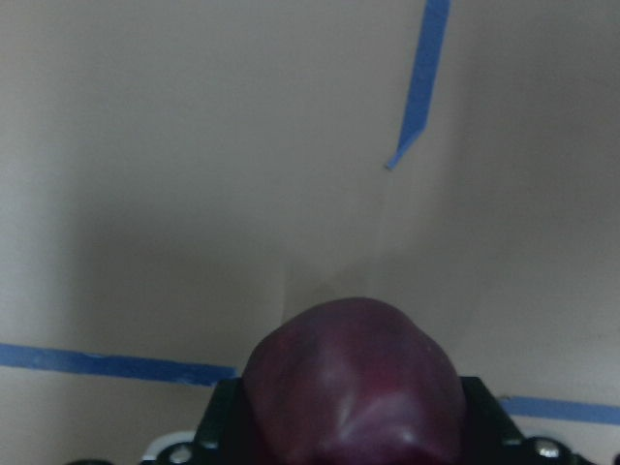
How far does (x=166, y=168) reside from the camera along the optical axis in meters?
0.179

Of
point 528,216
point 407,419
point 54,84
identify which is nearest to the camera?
point 407,419

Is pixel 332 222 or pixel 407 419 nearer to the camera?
pixel 407 419

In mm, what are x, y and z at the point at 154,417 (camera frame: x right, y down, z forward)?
(-69, 80, 196)

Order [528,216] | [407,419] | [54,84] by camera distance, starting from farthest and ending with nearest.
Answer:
[528,216] > [54,84] > [407,419]

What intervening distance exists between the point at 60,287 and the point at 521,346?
7.88 inches

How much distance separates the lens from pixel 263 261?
7.38 inches

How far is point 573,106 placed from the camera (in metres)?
0.185

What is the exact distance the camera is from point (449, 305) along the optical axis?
196 millimetres

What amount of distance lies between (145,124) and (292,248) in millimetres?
76

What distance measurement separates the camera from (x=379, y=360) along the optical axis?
13.7cm

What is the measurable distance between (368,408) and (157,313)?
0.103 m

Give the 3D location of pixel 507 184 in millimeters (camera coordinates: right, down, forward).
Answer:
(82, -21, 189)

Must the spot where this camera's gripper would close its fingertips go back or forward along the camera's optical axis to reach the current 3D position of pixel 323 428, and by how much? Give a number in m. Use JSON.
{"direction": "back", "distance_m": 0.034}

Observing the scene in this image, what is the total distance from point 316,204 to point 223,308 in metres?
0.059

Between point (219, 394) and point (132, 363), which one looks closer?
point (219, 394)

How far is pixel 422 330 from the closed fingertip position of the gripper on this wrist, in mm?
53

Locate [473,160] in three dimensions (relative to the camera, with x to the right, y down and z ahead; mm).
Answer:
(67, -31, 186)

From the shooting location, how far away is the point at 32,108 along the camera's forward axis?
17.2 centimetres

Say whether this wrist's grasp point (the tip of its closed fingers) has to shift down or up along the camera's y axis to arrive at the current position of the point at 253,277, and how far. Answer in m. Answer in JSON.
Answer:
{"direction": "up", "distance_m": 0.039}

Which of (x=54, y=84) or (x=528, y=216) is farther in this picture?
(x=528, y=216)

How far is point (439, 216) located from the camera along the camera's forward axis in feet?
0.621

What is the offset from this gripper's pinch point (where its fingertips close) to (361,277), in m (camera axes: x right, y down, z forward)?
(0.009, -0.039, 0.031)

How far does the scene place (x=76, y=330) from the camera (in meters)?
0.187

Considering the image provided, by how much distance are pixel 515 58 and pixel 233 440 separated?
0.173 m

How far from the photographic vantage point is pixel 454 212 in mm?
189

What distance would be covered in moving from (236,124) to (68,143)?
0.066 metres
